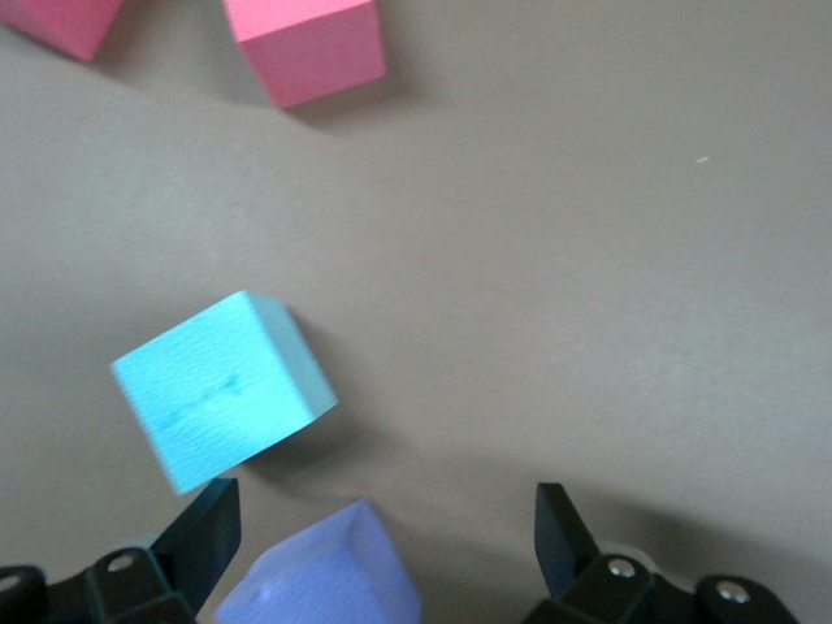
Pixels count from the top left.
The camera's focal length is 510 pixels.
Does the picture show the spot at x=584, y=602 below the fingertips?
yes
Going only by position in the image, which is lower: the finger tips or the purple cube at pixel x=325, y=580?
the purple cube at pixel x=325, y=580
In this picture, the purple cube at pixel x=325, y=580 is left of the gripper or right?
left
